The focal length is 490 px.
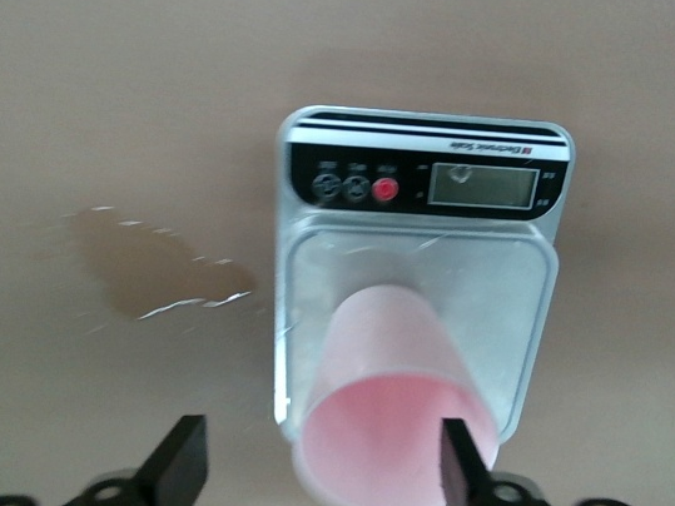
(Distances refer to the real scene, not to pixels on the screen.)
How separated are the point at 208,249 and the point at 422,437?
0.153 meters

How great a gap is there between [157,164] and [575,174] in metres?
0.224

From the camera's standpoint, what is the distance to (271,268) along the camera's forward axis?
11.13 inches

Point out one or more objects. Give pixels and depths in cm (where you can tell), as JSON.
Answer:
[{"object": "grey scale", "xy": [327, 272], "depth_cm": 25.6}, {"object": "pink cup", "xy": [395, 427]}]

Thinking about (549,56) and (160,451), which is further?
(549,56)

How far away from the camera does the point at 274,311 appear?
0.970 feet

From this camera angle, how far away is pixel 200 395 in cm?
32.3

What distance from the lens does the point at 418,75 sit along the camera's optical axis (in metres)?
0.237

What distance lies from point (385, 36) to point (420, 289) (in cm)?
12.8

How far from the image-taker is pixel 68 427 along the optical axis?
13.02 inches

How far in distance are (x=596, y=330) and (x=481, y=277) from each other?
0.112 meters

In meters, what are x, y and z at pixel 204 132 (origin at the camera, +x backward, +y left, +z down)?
(-0.247, 0.067, -0.061)

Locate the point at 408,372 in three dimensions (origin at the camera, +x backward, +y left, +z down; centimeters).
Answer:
(-18.3, -2.7, 4.5)

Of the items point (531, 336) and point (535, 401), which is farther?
point (535, 401)

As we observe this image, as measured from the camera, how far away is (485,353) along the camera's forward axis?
0.279m

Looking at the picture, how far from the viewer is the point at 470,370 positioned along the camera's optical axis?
283 millimetres

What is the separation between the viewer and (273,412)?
33.1 centimetres

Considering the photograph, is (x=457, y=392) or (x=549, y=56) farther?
(x=549, y=56)
